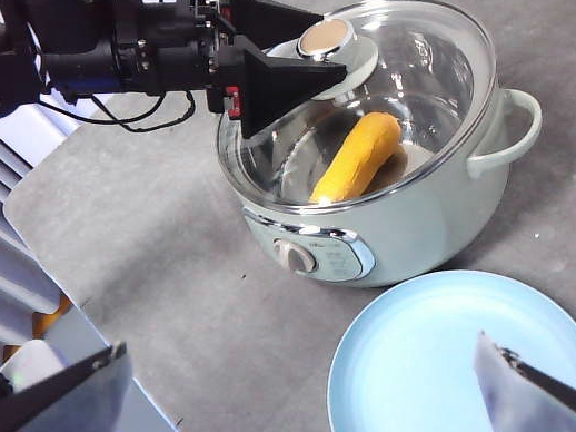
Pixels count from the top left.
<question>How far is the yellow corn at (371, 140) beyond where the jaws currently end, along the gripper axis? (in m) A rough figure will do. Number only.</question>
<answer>0.34</answer>
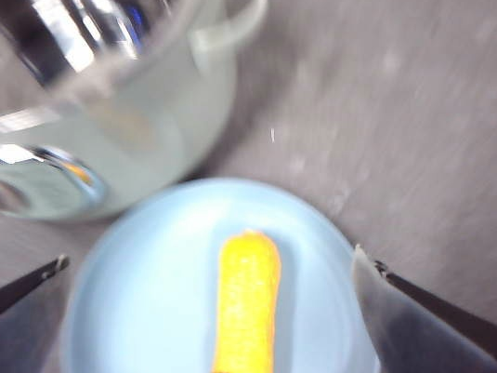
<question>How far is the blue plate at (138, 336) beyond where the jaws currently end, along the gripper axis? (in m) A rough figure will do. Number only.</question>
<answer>0.11</answer>
